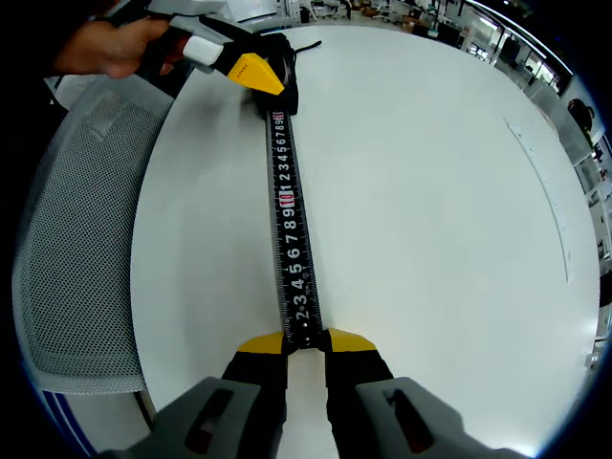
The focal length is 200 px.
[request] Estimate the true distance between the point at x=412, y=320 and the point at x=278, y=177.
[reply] 0.143 metres
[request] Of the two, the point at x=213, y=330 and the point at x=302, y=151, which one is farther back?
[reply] the point at x=302, y=151
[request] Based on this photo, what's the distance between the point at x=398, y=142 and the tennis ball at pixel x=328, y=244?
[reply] not in this picture
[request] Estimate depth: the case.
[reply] 0.136 metres
